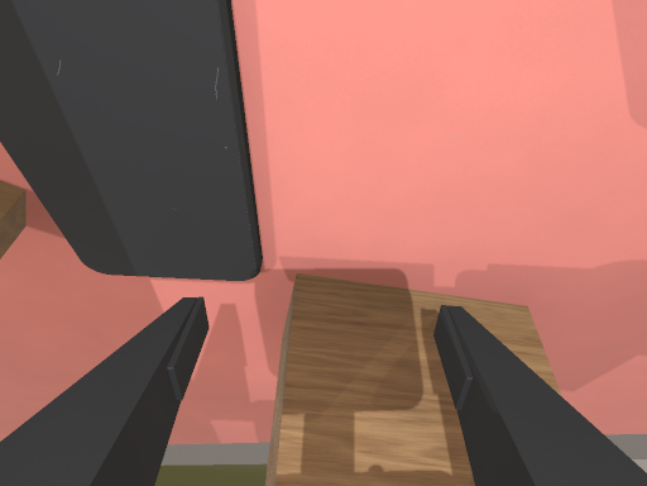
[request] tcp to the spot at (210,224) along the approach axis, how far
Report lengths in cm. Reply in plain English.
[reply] Measured along the approach axis, the fingertips are short of the spot at (210,224) by 2.0 cm.
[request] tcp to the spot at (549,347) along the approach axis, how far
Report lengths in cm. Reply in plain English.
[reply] Measured along the approach axis, the fingertips are short of the spot at (549,347) by 5.2 cm.
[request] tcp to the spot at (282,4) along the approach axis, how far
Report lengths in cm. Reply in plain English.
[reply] Measured along the approach axis, the fingertips are short of the spot at (282,4) by 0.9 cm.
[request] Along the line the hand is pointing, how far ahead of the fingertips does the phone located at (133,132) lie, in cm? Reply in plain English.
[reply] The forward offset of the phone located at (133,132) from the gripper's fingertips along the gripper's axis is 1.0 cm.
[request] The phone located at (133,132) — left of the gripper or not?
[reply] yep
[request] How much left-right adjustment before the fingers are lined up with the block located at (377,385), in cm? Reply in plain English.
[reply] I need to move sideways to line up with the block located at (377,385), and the move is 2.2 cm right.
